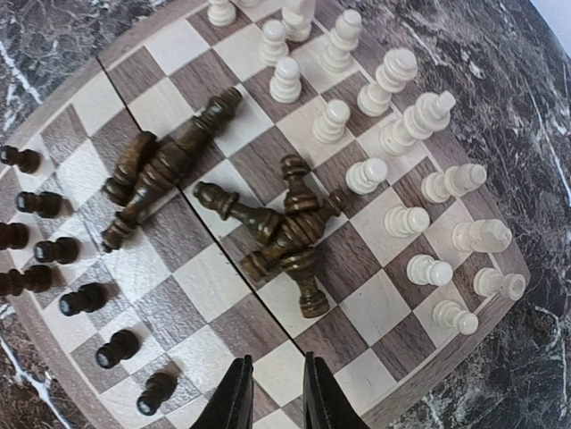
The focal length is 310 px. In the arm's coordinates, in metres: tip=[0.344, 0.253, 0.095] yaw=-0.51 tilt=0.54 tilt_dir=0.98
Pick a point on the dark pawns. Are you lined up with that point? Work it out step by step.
Dark pawns: pixel (85, 299)
Where the gripper would land: (273, 328)
Error right in the picture ≈ -0.096 m
Error up in the picture ≈ 0.013 m
Picture right, in the arm's axes = (cos(yaw), sin(yaw)) = (cos(-0.51), sin(-0.51)) = (0.873, -0.488)
Picture up, in the arm's axes = (-sin(yaw), cos(yaw)) = (0.488, 0.873)
Move = error right × picture right + error up × picture up = -0.096 × (0.873, -0.488) + 0.013 × (0.488, 0.873) = (-0.077, 0.058) m
New position = tip + move = (0.344, 0.253) + (-0.077, 0.058) = (0.267, 0.311) m
Distance to move = √((-0.077)² + 0.058²) = 0.096 m
Lined up (within 0.02 m)? 0.096 ≥ 0.02, so no
